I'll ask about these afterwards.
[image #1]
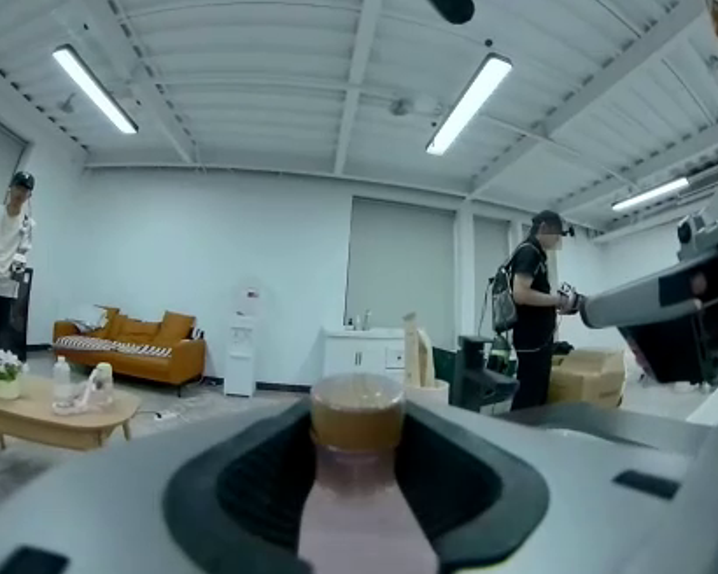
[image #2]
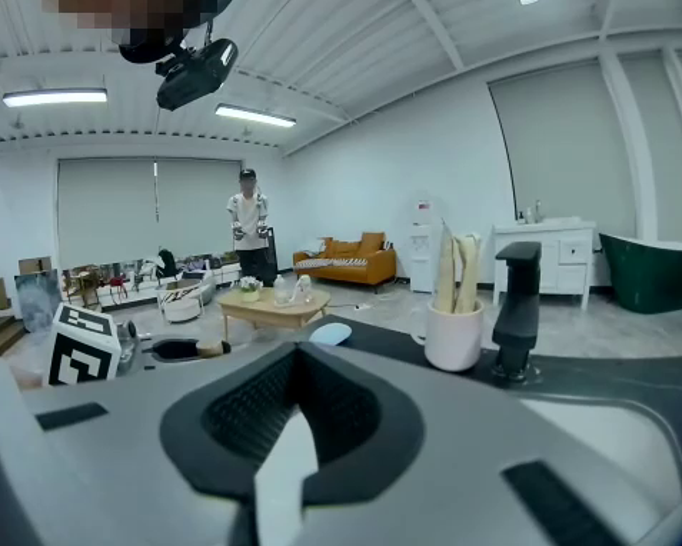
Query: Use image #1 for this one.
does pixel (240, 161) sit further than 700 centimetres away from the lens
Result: no
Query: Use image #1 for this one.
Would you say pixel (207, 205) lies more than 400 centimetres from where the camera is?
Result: no
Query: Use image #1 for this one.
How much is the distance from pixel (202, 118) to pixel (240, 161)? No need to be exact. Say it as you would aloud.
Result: seventy centimetres
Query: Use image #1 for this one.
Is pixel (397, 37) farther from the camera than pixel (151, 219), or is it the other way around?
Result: pixel (151, 219)
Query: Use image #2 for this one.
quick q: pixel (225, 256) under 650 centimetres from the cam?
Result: yes
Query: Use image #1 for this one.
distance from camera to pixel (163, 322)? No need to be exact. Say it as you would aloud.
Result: two hundred forty-nine centimetres
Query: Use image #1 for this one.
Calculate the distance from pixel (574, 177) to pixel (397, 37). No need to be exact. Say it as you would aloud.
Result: two hundred ninety-six centimetres
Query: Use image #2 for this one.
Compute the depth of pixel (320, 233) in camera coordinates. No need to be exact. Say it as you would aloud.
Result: four hundred centimetres
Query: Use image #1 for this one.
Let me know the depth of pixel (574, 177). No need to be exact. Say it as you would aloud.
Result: two hundred seventy-seven centimetres
